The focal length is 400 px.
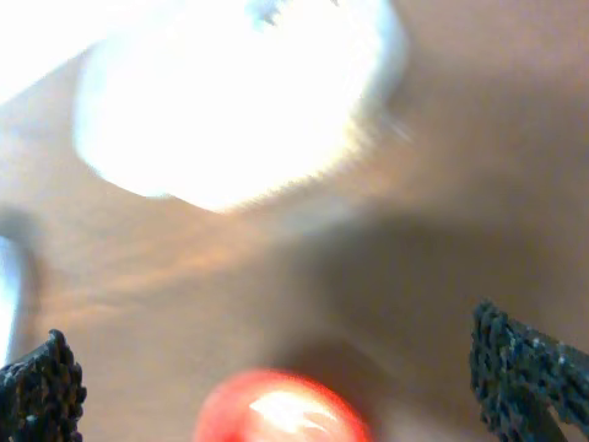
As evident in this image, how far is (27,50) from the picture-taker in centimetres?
43.6

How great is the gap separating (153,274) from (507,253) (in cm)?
18.8

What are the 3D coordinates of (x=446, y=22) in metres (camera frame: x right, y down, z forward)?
(0.089, -0.117, 0.241)

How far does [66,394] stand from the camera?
8.9cm

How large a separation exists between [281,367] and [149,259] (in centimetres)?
11.1

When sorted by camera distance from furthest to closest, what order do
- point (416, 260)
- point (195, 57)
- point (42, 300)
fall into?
point (42, 300), point (195, 57), point (416, 260)

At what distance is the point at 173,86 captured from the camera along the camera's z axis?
22.5cm

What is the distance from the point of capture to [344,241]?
20.6 centimetres

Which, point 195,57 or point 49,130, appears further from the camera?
point 49,130

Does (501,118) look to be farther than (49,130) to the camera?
No

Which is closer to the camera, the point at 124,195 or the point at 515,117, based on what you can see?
the point at 515,117

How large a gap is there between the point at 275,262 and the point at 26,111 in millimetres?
337

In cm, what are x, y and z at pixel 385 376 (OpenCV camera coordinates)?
(3.9, 6.6, 17.3)

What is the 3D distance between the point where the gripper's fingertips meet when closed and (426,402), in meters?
0.10

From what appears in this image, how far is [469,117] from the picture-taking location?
0.690ft

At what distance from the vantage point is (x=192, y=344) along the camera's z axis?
210 millimetres

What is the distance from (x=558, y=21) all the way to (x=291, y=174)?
0.16m

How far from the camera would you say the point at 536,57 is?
0.693 feet

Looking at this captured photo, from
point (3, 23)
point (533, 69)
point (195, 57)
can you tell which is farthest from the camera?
point (3, 23)

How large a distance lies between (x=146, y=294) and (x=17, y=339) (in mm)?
108

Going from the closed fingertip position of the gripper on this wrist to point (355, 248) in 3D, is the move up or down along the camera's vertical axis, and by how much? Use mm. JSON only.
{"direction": "up", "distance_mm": 21}

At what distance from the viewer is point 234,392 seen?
163 millimetres

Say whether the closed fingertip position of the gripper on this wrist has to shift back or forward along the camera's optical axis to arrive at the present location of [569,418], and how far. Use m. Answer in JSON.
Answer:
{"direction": "back", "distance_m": 0.029}

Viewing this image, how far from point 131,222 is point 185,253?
0.181 ft

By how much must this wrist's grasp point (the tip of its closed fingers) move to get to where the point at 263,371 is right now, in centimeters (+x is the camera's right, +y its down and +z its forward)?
(-0.7, 3.8, 9.7)

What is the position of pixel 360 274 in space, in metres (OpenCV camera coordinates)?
(0.031, 0.026, 0.196)

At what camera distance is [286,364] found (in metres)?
0.19
